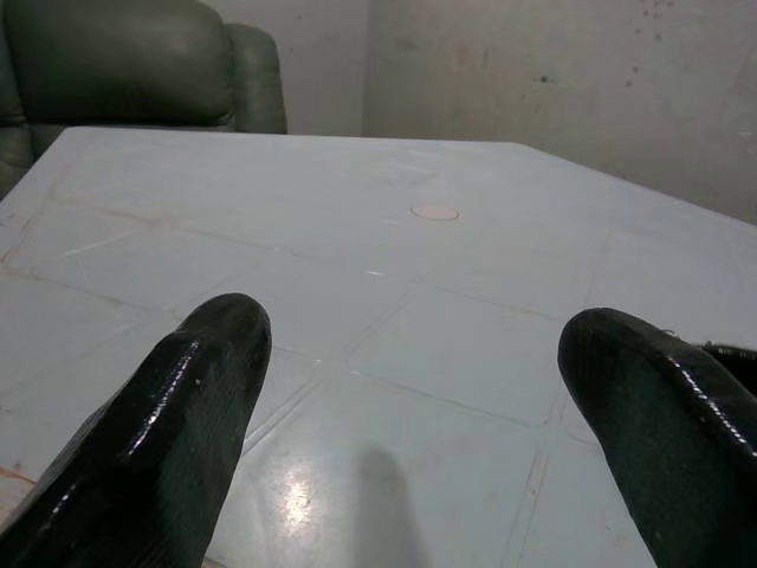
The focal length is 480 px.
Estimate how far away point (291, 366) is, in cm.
25.1
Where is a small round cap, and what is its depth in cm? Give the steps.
Pixel: (434, 211)
Edges: (412, 209), (459, 215)
Size in the image = √((459 − 412)² + (215 − 209)²) = 47 px
Actual size ≈ 4.9 cm
Distance = focal length × actual size / size in the image = 480 × 4.9 / 47 = 50.0 cm
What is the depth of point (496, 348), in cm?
28.3
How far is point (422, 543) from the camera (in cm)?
17.0
